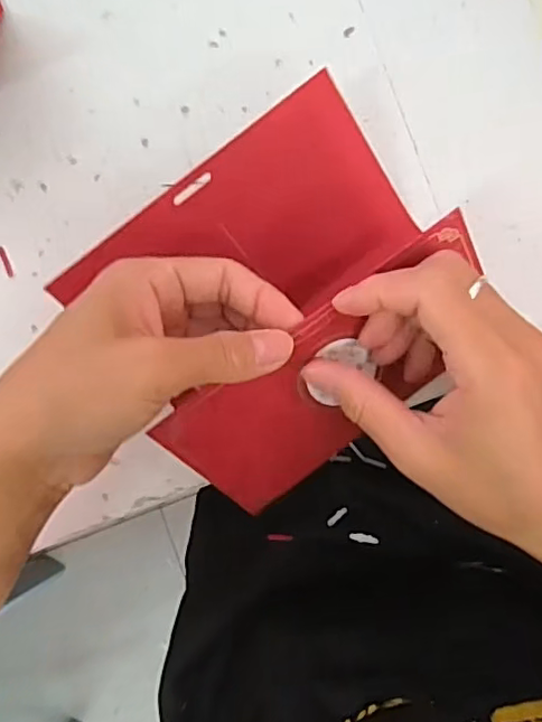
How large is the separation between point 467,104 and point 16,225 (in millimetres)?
248

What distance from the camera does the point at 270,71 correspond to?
345 mm

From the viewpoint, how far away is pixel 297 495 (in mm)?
455

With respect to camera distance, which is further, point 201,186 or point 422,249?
point 201,186

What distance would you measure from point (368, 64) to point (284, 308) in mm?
161

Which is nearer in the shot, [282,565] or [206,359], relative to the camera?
[206,359]

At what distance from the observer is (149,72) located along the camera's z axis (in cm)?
35.4

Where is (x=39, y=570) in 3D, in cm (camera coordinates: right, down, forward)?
(-38.8, 35.5, 114.2)

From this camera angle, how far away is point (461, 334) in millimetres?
219

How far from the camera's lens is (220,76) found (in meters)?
0.349

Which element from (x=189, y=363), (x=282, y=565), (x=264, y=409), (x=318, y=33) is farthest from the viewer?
(x=282, y=565)

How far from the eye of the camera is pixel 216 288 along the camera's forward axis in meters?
0.267

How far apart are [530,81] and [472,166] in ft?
0.181

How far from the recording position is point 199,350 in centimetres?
24.0

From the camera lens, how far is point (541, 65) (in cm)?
32.0

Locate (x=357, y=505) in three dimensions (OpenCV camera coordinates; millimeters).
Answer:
(63, 103, 454)

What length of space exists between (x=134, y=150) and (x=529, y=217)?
0.210m

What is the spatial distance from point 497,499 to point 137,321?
153mm

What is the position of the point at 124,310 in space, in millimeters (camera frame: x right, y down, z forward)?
(-53, -19, 245)

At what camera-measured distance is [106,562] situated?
3.818 feet

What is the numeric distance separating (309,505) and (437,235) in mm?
248

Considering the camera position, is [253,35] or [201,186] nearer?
[201,186]

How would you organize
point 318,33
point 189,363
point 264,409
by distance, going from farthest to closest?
point 318,33, point 264,409, point 189,363
